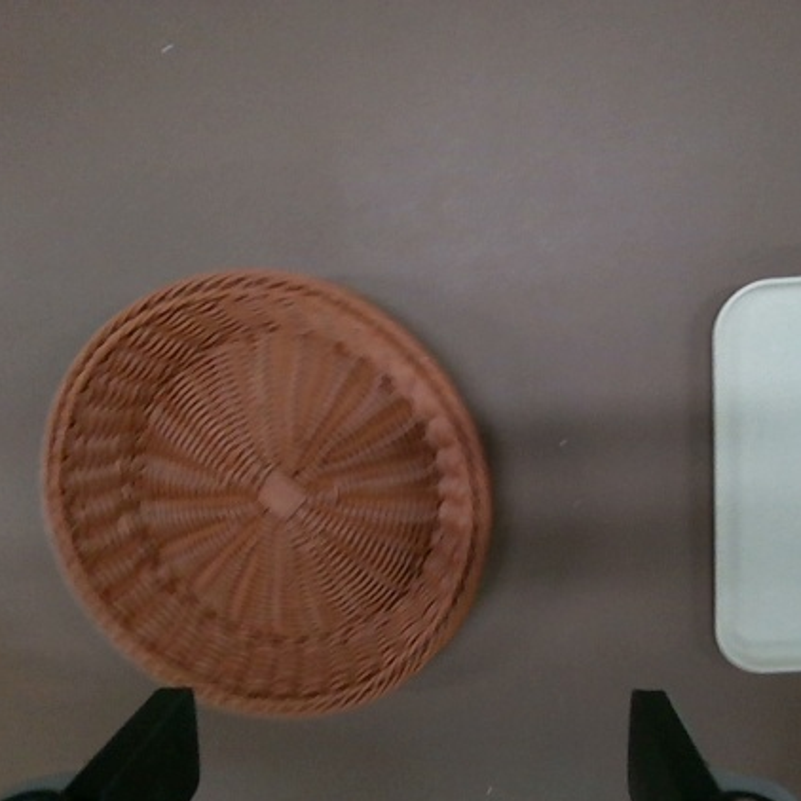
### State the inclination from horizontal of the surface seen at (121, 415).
About 52°.

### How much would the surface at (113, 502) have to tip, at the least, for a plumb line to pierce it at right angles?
About 48°.

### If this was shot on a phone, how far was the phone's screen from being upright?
About 77°.

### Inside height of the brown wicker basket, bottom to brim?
About 4.3 cm.

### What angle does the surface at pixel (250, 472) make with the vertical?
About 87°.

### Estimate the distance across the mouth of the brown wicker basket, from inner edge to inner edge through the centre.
About 27.4 cm.

